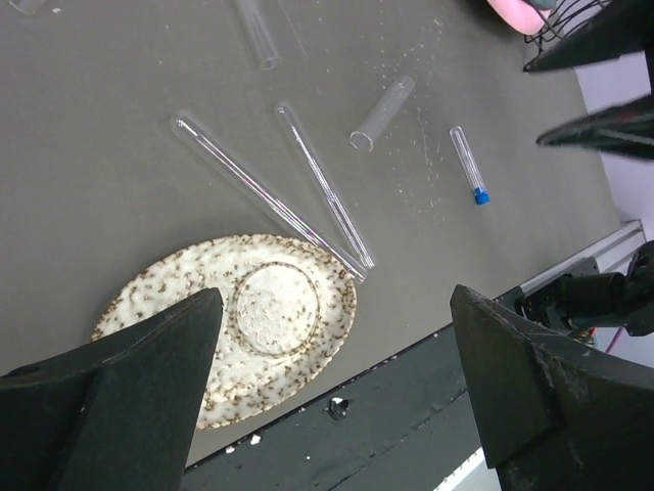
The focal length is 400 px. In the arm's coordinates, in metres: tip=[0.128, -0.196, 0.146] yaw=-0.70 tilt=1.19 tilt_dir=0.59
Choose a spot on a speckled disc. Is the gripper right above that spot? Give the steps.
Speckled disc: at (245, 327)
Where the gripper would land: (217, 315)
Error right in the image: about 0.018 m
Error up in the image: about -0.008 m
Image right, in the arm's axes = (cos(yaw), sin(yaw)) = (cos(-0.70), sin(-0.70)) = (0.765, -0.644)
Image up, in the arm's axes = (-sin(yaw), cos(yaw)) = (0.644, 0.765)
Move = error right * image right + error up * image up = 0.018 * (0.765, -0.644) + (-0.008) * (0.644, 0.765) = (0.009, -0.018) m
Target = tip + move = (0.128, -0.196) + (0.009, -0.018) = (0.137, -0.214) m
Length of the move = sqrt(0.009^2 + (-0.018)^2) = 0.02012 m
Lined up (within 0.02 m)? 0.02012 >= 0.02, so no
